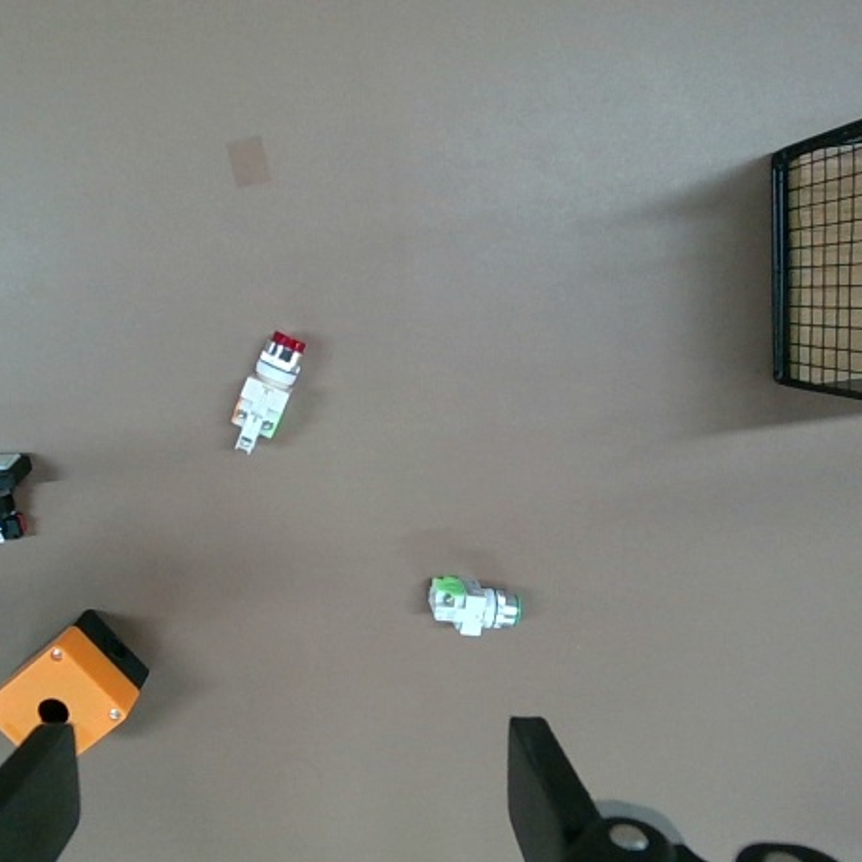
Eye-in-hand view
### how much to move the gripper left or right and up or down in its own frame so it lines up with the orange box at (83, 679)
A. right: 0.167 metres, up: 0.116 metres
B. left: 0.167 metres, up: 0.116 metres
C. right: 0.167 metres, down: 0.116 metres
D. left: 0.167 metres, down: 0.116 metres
D

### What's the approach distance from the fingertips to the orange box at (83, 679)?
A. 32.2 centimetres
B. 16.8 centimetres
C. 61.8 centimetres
A

